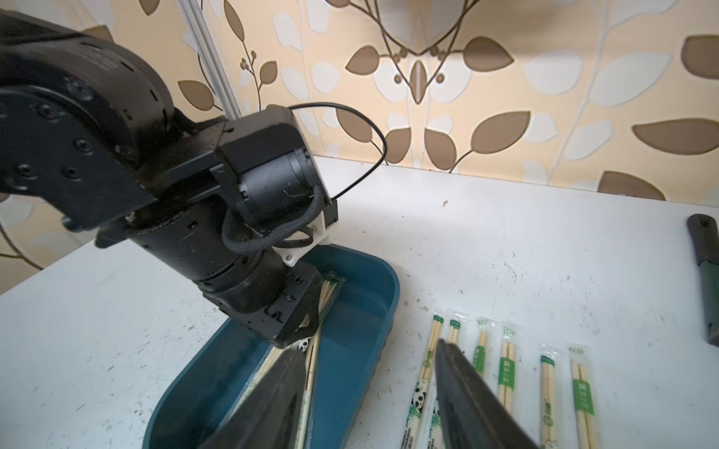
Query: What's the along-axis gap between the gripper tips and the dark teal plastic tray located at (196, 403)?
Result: Something like 0.085 m.
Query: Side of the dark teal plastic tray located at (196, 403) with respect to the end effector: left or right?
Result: The dark teal plastic tray located at (196, 403)? left.
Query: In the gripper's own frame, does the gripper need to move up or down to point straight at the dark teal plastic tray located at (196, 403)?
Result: It's down.
